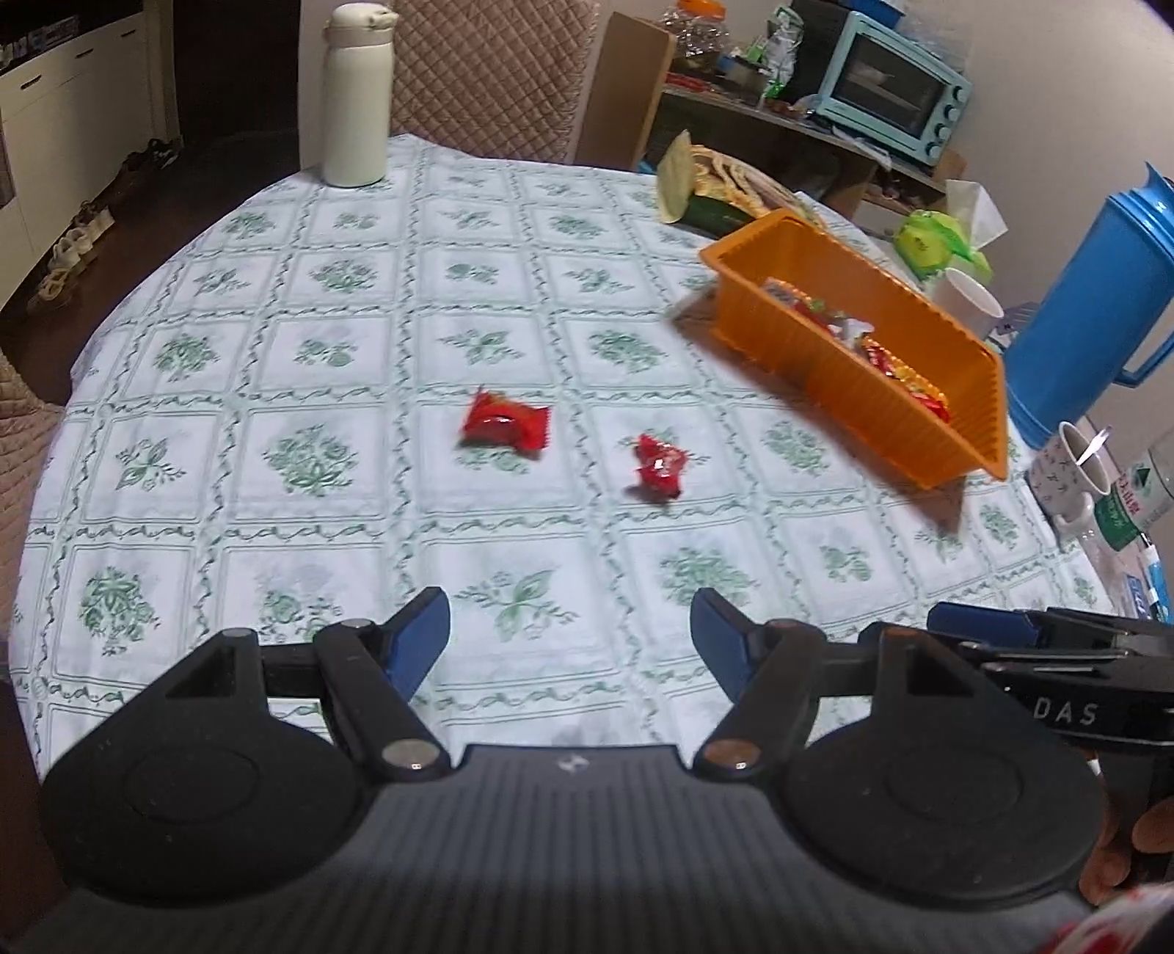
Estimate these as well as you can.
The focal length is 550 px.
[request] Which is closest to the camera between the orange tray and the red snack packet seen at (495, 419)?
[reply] The red snack packet
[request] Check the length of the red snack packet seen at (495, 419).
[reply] Approximately 0.044 m
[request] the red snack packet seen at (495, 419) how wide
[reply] Approximately 0.024 m
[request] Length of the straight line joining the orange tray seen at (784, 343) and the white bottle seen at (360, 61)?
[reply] Approximately 0.434 m
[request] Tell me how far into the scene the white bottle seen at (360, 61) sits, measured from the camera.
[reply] Approximately 0.361 m
